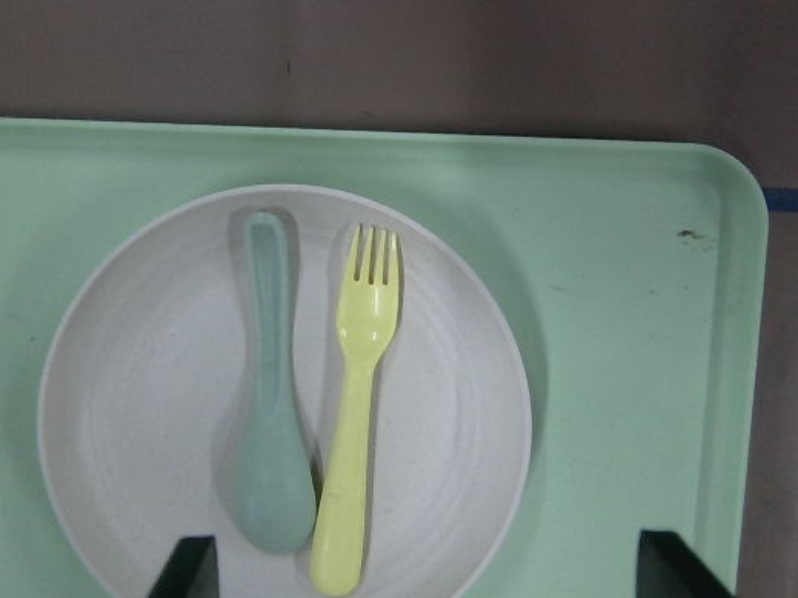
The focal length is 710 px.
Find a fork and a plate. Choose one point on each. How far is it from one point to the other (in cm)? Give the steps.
Fork: at (369, 303), depth ≈ 30.0 cm
Plate: at (143, 391), depth ≈ 30.9 cm
Difference in the image plane ≈ 10.5 cm
Depth difference = 30.9 - 30.0 = 0.9 cm
Straight-line distance = √(difference in the image plane² + depth difference²) = √(10.5² + 0.9²) = 10.5 cm
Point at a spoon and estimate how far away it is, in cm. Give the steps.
Pixel: (272, 491)
Opposite edges: (275, 215), (275, 552)
Span in pixels = 552 - 215 = 337 px
True span ≈ 14.8 cm
Distance = focal length × true span / span in pixels = 710 × 14.8 / 337 = 31.2 cm
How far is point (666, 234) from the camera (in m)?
0.310
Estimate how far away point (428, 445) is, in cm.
31.4
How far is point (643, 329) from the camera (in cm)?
31.4
